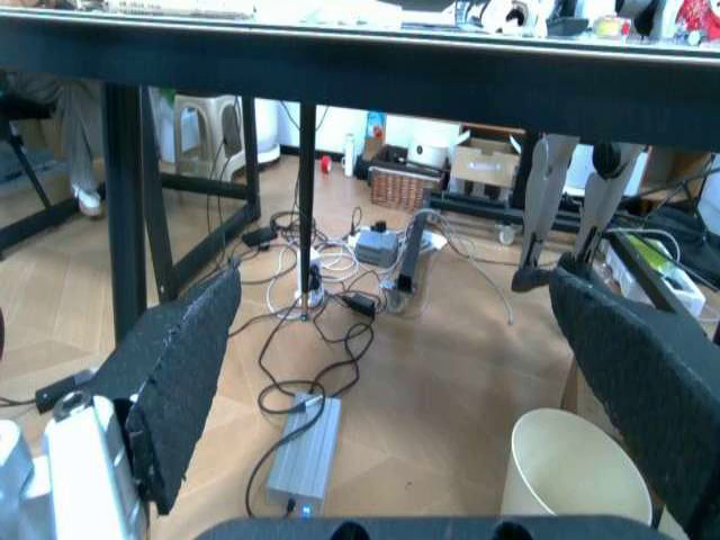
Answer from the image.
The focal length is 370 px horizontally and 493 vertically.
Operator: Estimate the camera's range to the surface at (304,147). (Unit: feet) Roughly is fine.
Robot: 4 feet
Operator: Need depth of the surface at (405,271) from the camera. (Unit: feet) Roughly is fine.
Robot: 5 feet
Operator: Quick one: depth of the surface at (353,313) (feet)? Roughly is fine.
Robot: 5 feet
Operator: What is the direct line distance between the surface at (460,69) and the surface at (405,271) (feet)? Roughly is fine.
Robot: 4 feet
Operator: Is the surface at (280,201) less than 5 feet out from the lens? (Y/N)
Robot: N
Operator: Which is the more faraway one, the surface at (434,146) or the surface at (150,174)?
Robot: The surface at (434,146)
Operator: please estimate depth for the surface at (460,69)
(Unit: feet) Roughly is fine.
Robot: 1 foot
